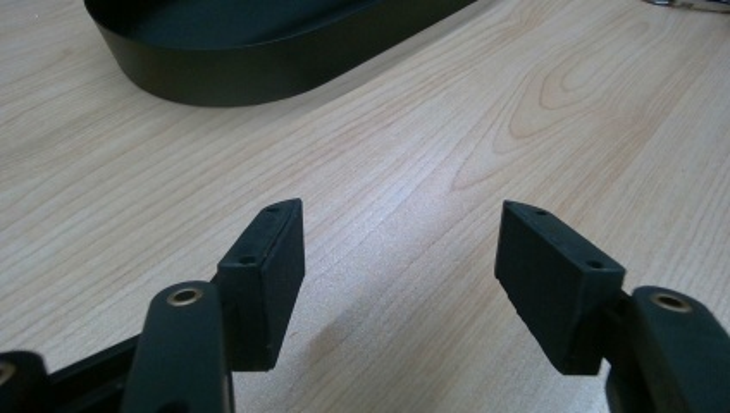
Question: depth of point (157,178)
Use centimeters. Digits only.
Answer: 15.7

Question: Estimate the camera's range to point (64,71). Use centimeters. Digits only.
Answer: 20.2

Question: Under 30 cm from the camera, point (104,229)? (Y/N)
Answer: Y

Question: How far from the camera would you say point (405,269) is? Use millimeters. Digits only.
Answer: 132

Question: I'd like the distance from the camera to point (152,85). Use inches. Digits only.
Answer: 7.2

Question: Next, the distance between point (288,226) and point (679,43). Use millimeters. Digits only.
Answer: 269

